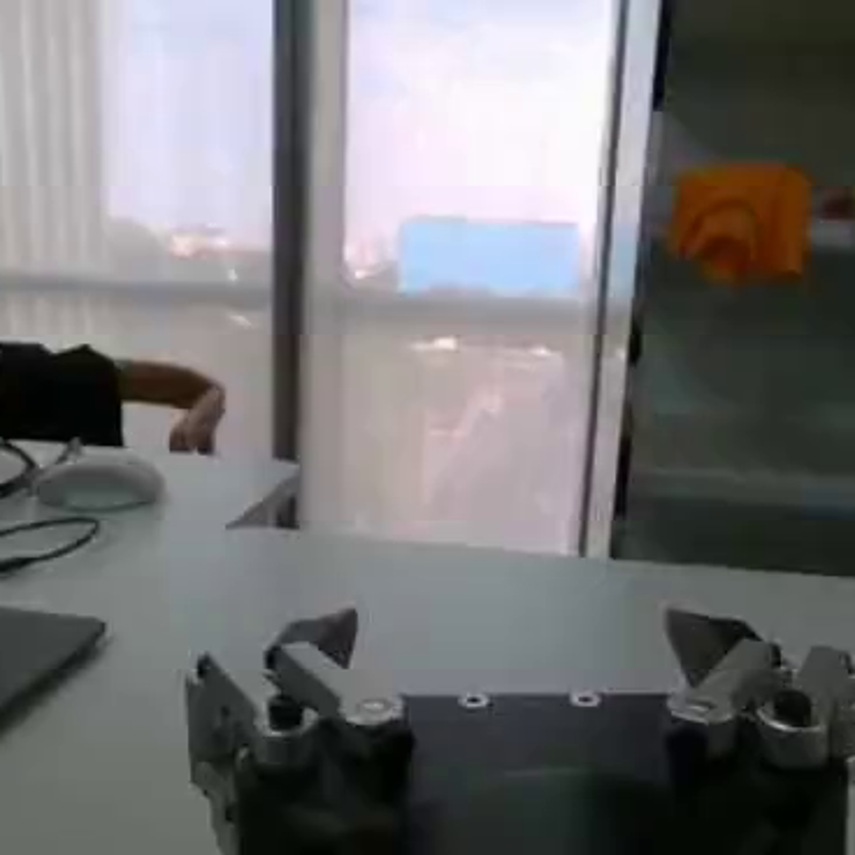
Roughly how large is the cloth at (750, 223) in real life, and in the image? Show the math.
True size: about 17.8 cm
Opposite edges: (672, 223), (807, 223)
Size in pixels = 807 - 672 = 135 px
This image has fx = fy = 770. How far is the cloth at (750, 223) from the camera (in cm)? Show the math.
Distance = focal length * true size / size in pixels = 770 * 17.8 / 135 = 101.5 cm
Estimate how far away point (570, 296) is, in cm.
163.3
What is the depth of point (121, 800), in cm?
29.9
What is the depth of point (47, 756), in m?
0.321
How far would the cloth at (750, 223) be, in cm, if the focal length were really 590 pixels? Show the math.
Distance = focal length * true size / size in pixels = 590 * 17.8 / 135 = 77.8 cm
